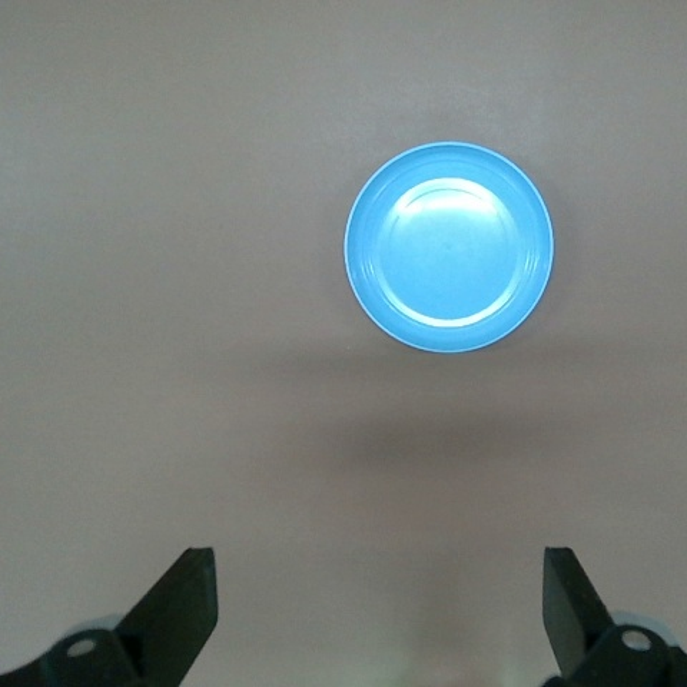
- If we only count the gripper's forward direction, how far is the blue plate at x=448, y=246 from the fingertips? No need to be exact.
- 39 centimetres
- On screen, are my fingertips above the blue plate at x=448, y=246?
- No
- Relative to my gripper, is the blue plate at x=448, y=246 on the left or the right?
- Right
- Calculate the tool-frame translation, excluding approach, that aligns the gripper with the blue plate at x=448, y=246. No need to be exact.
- Right 4 centimetres, up 13 centimetres
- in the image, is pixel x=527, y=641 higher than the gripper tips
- No
